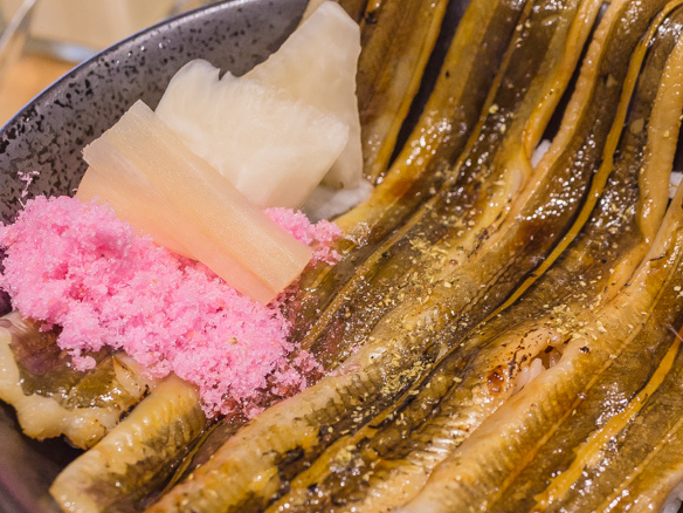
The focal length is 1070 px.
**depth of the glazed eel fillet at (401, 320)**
around 225 millimeters

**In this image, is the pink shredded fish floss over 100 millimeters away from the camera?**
yep

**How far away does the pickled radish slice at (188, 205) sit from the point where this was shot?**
around 224 millimeters

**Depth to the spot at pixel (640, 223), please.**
around 238 millimeters

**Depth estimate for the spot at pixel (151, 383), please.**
around 213 millimeters

